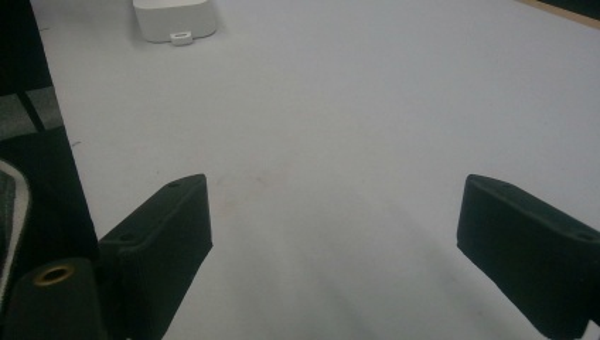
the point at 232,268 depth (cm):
14.5
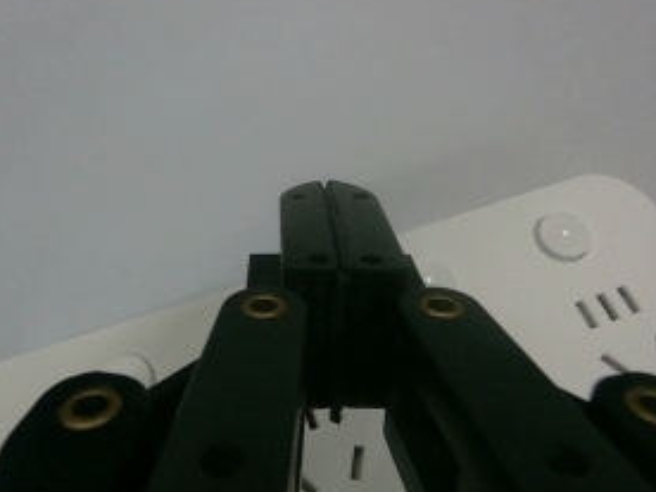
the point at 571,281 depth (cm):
14.6
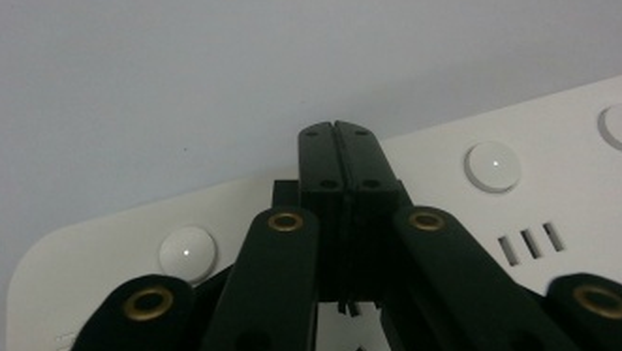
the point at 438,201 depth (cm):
10.8
